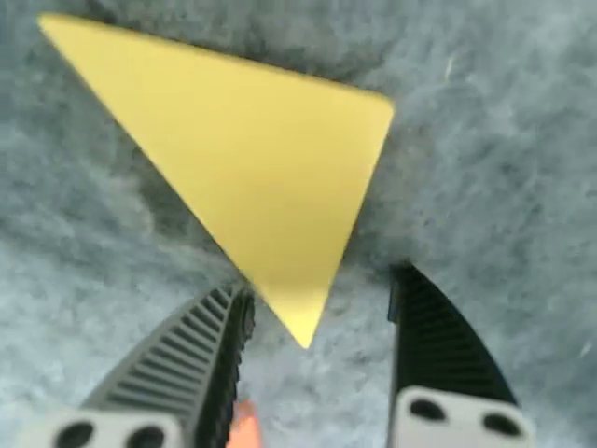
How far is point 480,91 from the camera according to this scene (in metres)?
0.103

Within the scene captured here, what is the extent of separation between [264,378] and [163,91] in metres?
0.095

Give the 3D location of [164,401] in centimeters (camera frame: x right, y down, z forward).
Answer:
(-2.5, 3.3, 7.9)

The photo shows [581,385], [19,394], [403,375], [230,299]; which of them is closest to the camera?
[403,375]

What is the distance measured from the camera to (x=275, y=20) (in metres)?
0.091

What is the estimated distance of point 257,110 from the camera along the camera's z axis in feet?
0.315

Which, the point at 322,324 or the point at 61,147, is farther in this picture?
the point at 322,324

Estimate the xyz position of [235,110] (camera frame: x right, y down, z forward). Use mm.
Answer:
(-14, -26, 95)

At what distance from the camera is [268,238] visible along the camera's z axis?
0.367 ft

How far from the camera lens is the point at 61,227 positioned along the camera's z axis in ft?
0.351

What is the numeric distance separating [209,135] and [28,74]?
40mm

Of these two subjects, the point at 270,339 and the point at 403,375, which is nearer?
the point at 403,375

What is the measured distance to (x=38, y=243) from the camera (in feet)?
0.355

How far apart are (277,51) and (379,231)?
0.055m

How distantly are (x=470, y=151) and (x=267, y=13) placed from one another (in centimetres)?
6.1

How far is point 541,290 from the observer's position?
0.438ft

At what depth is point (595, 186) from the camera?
0.386 feet
